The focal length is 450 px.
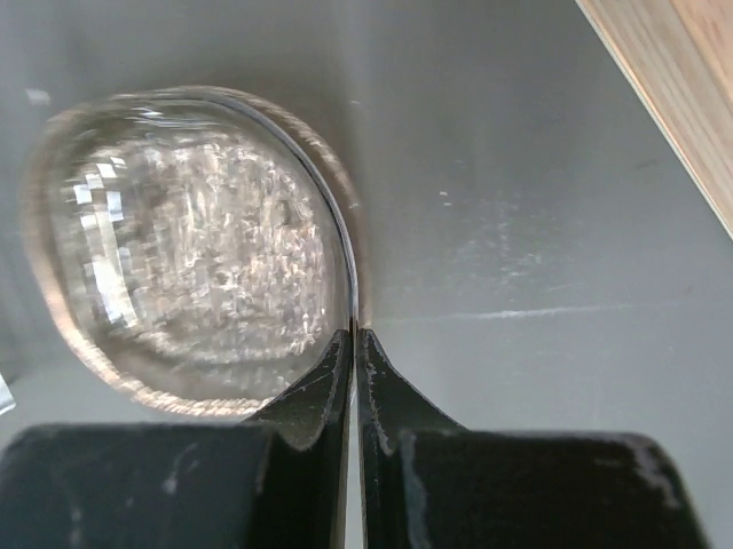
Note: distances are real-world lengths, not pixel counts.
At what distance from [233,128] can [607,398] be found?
22.2 centimetres

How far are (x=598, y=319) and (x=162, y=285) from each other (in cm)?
20.8

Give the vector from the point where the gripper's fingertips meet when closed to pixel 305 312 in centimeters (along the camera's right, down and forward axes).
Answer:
(-2.5, -0.4, 5.9)

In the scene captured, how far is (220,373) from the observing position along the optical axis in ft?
0.732

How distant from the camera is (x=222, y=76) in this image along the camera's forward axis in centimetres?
18.4

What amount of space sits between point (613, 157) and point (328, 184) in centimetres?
12.0

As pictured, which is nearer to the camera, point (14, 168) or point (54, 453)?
point (54, 453)

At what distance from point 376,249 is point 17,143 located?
0.554 ft

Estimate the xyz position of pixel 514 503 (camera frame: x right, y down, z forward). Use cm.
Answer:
(1.0, 1.5, 3.0)

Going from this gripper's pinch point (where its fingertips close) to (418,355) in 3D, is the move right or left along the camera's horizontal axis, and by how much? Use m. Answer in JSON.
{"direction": "right", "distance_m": 0.030}

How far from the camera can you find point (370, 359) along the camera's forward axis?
11.3 cm

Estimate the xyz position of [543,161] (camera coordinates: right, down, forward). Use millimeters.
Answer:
(75, -49, 189)

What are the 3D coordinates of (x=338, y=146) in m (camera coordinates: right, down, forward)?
(-0.012, -0.056, 0.192)

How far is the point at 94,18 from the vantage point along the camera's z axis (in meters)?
0.179

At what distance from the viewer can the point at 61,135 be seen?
0.631 feet

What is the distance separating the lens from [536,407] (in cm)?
23.5

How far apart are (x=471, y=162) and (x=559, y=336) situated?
96mm

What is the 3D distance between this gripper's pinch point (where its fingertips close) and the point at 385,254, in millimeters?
69

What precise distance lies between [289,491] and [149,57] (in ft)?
0.656

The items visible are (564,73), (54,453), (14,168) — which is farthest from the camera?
(14,168)

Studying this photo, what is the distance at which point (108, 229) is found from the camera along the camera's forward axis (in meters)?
0.203

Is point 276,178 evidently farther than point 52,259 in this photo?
No

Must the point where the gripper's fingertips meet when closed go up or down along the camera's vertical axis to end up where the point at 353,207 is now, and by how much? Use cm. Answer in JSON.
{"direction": "up", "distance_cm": 5.2}

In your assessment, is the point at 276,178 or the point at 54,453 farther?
the point at 276,178

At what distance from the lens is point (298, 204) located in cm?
19.0

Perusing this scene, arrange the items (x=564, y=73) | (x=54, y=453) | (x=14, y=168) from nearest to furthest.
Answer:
1. (x=54, y=453)
2. (x=564, y=73)
3. (x=14, y=168)

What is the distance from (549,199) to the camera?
0.638 ft
